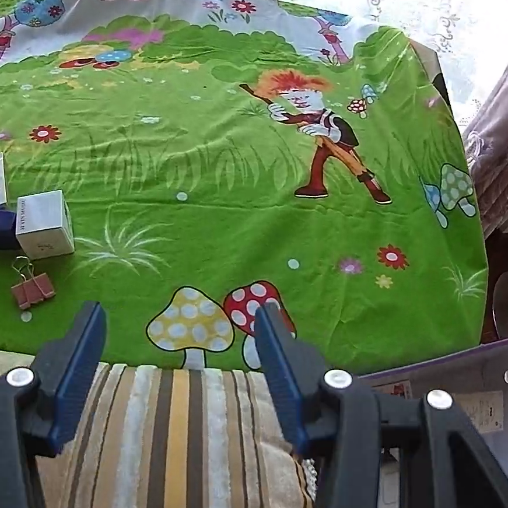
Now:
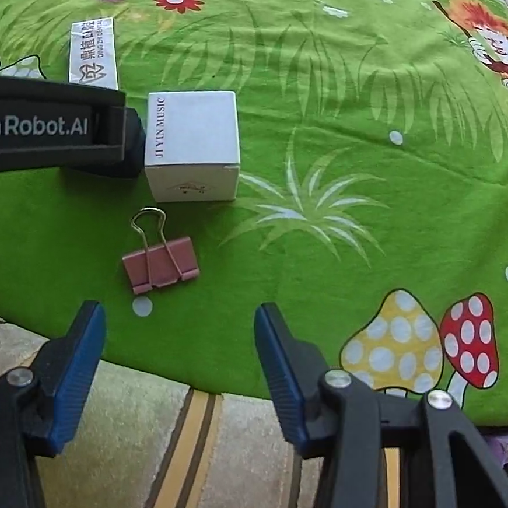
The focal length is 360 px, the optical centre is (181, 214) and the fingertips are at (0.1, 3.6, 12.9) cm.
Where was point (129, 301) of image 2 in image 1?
[19, 314]
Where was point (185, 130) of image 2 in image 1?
[35, 213]
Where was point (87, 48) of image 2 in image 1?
out of view
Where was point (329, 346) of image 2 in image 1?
[138, 326]
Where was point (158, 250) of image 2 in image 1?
[29, 281]
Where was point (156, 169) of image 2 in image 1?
[21, 237]
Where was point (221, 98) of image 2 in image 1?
[57, 192]
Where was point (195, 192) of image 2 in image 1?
[47, 248]
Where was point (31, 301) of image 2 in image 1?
out of view
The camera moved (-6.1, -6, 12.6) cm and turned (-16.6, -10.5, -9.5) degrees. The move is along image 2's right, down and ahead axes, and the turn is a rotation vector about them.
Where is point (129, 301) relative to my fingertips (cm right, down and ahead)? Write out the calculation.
In image 1: (19, 314)
Lens distortion: too large to triangulate
Depth ~ 16.7 cm
Right of the camera ~ -2.5 cm
Down from the camera ~ 4.2 cm
Offset = (right, down, depth) - fingertips = (-2.5, 4.2, 16.7) - (0.1, 3.6, 12.9) = (-2.6, 0.6, 3.8) cm
Would the fingertips close on that exact spot? no
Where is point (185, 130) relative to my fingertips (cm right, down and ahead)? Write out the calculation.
In image 1: (35, 213)
Lens distortion: too large to triangulate
Depth ~ 15.3 cm
Right of the camera = (x - centre x) * depth / focal length = (185 - 181) * 15.3 / 360 = 0.2 cm
Down from the camera = (y - centre y) * depth / focal length = (130 - 214) * 15.3 / 360 = -3.6 cm
Offset = (right, down, depth) - fingertips = (0.2, -3.6, 15.3) - (0.1, 3.6, 12.9) = (0.1, -7.2, 2.4) cm
Would the fingertips close on that exact spot? no
